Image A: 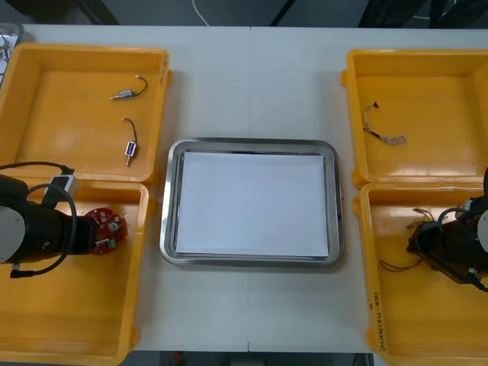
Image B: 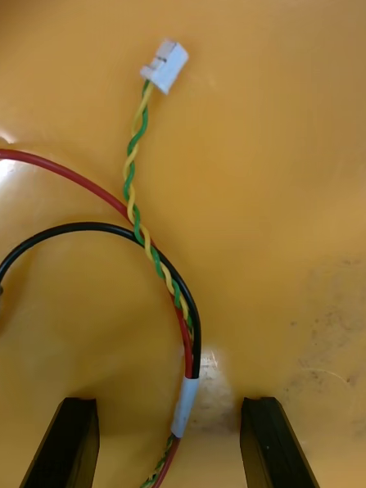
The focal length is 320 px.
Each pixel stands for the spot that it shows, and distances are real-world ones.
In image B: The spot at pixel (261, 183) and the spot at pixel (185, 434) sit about three inches from each other.
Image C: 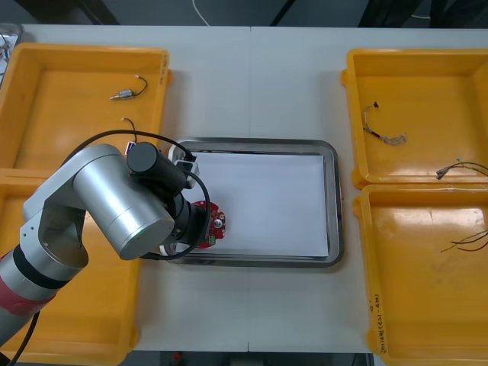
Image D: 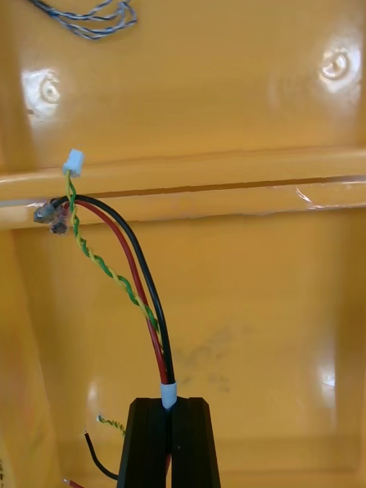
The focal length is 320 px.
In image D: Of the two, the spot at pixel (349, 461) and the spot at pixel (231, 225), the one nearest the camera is the spot at pixel (231, 225).
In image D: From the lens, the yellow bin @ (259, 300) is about eleven inches away.
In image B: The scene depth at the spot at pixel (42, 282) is three inches.
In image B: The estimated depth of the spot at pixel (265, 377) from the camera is four inches.
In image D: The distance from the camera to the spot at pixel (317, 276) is eleven inches.
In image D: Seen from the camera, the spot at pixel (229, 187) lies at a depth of eight inches.
